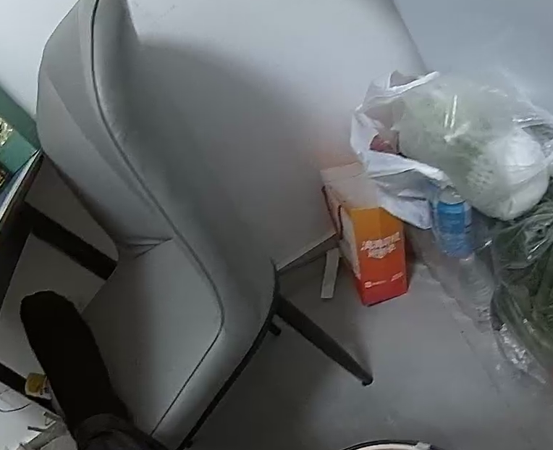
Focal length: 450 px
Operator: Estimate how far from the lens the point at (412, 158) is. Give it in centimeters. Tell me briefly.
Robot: Looks like 72.4 cm.
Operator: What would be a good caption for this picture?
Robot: A foot in a dark sock rests on a grey chair near a carton and some bulging plastic bags.
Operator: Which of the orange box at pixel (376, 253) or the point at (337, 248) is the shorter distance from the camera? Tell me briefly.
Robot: It's the orange box at pixel (376, 253).
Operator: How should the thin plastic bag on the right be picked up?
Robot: Gather the top of the bag together and lift it slowly while supporting it from below, since thin plastic can tear and spill what's inside.
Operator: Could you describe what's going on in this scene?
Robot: A grey upholstered chair with dark legs stands on a pale floor beside a light wall, and someone's dark-socked foot is resting on its seat. To the right there are an orange and white carton, plastic bags with what look like vegetables inside, and a clear bottle with a blue label. Part of a dark table frame shows along the left edge.
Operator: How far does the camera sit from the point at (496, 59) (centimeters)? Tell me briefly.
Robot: Roughly 63.7 cm from the viewpoint.
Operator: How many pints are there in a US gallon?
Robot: There are 8 US pints in one US gallon.
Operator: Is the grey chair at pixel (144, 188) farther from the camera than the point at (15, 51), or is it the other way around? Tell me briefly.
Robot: My answer is the point at (15, 51).
